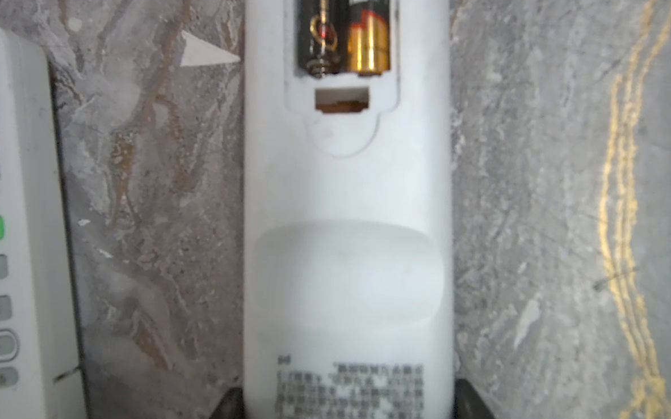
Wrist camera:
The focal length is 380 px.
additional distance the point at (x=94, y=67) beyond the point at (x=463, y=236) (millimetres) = 22
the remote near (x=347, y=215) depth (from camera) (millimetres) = 82
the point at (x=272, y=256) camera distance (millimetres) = 85
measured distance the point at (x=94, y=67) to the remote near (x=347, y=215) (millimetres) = 97
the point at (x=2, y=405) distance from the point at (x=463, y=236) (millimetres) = 130
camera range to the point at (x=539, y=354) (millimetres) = 94
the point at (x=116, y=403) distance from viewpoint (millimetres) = 120
